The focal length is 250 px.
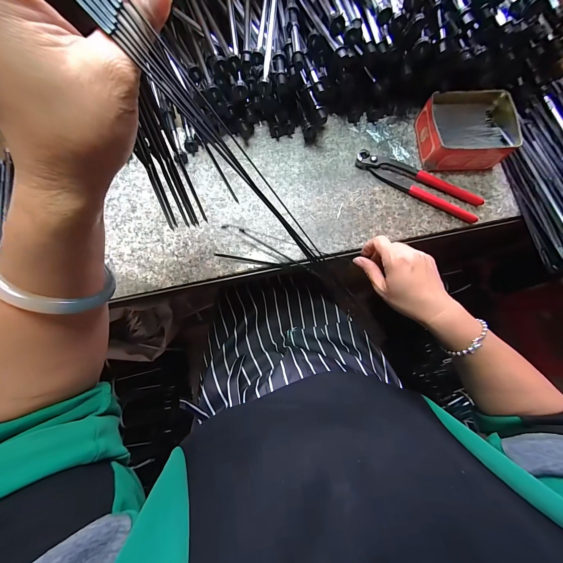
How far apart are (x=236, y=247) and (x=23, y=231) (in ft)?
0.777

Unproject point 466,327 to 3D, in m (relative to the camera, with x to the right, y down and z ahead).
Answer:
(0.217, 0.054, 0.290)

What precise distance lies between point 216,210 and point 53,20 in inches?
10.43

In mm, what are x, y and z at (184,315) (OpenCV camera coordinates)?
(-335, 116, 851)

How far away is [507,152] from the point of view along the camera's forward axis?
0.365m

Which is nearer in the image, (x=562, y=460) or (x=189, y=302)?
(x=562, y=460)

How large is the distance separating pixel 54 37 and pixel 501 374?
45.7 cm

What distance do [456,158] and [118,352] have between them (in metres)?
0.888

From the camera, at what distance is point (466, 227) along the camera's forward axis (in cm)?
36.9

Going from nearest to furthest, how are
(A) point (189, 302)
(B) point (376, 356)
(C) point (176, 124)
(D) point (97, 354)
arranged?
(D) point (97, 354)
(C) point (176, 124)
(B) point (376, 356)
(A) point (189, 302)

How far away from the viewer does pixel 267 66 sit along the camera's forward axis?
331 millimetres

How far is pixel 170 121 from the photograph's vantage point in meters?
0.388

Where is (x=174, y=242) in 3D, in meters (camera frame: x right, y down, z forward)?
(-0.154, -0.056, 0.356)

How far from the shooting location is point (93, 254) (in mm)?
164

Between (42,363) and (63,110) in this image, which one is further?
(42,363)

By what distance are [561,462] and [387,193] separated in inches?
13.68

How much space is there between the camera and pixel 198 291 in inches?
35.80

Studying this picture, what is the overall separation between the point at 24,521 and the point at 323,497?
0.197 metres

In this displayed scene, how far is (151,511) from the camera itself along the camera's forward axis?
172mm

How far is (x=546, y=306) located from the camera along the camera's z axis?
109.3 centimetres

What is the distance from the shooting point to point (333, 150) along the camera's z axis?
15.45 inches

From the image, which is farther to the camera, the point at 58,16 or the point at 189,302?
the point at 189,302

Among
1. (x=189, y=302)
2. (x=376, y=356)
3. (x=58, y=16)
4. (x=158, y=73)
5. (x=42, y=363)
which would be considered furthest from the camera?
(x=189, y=302)
